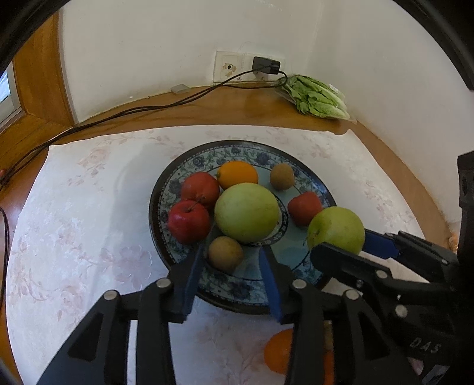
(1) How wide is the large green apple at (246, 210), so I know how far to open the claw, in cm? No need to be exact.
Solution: Somewhere near 4 cm.
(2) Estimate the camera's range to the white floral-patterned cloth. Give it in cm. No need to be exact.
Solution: 12 cm, roughly.
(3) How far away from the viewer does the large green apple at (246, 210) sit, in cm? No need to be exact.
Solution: 12 cm from the camera.
